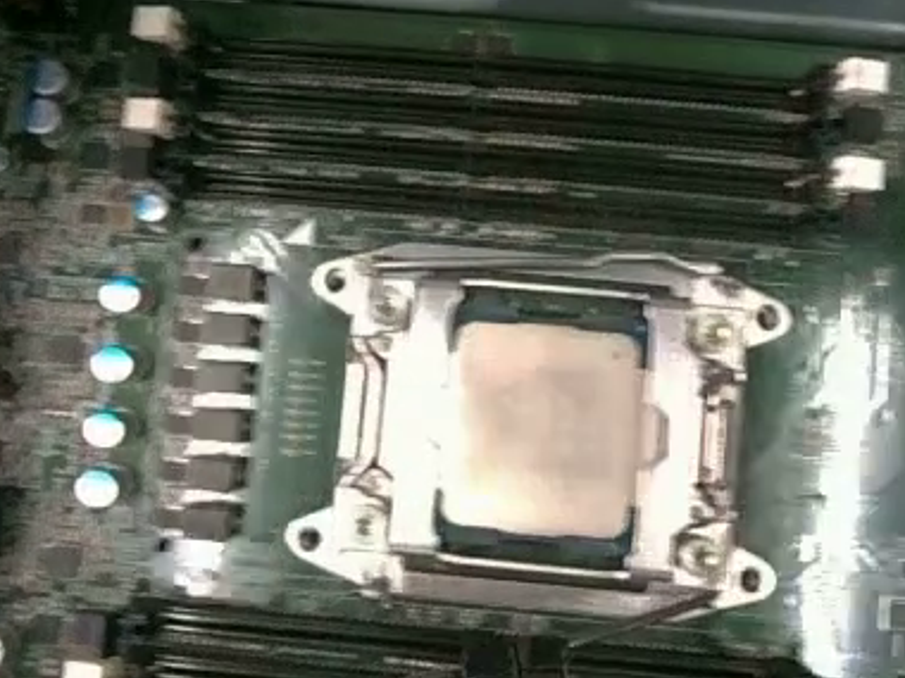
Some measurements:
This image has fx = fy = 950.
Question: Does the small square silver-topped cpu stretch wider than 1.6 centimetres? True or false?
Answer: true

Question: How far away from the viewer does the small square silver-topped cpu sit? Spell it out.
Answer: twenty centimetres

